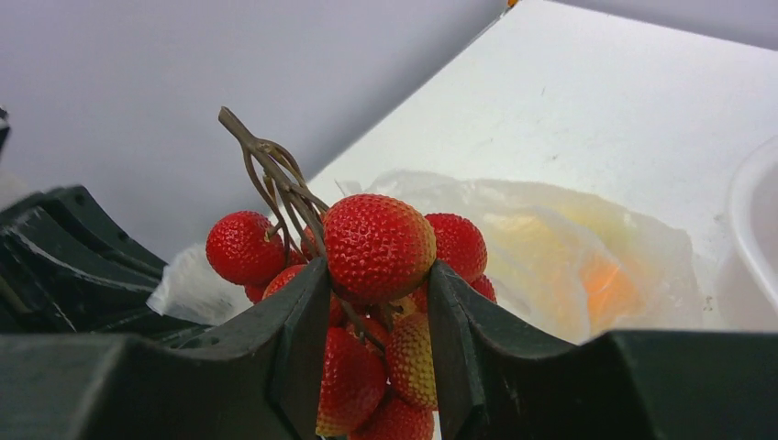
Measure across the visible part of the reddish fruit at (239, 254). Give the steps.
True size: about 2.9 cm
Endpoints: (216, 271), (267, 235)
Size in pixels = sqrt((267 - 216)^2 + (271 - 235)^2) = 62 px
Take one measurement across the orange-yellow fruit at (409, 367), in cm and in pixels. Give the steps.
True size: about 3.4 cm
Endpoints: (404, 318), (414, 406)
Size in pixels = sqrt((414 - 404)^2 + (406 - 318)^2) = 89 px
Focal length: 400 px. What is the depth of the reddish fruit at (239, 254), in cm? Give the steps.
Depth = focal length * true size / size in pixels = 400 * 2.9 / 62 = 18.7 cm
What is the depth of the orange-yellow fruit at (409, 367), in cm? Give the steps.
Depth = focal length * true size / size in pixels = 400 * 3.4 / 89 = 15.3 cm
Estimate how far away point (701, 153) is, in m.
0.465
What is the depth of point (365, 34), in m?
0.653
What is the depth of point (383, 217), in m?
0.128
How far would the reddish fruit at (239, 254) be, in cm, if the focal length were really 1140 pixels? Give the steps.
Depth = focal length * true size / size in pixels = 1140 * 2.9 / 62 = 53.3 cm
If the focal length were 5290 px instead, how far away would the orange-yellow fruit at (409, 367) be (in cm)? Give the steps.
Depth = focal length * true size / size in pixels = 5290 * 3.4 / 89 = 202.1 cm
